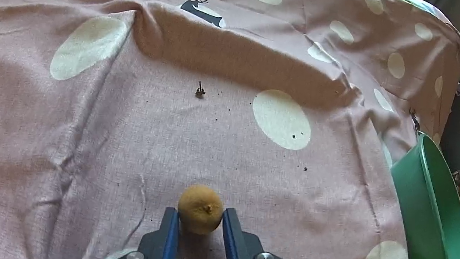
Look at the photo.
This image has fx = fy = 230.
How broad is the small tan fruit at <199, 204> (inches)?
About 0.9 in.
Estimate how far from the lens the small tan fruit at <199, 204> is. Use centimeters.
About 11.2 cm.
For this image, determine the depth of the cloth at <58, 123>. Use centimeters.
The camera is 10.1 cm from the cloth at <58, 123>.
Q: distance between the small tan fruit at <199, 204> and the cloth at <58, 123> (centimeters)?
Roughly 8.6 cm.
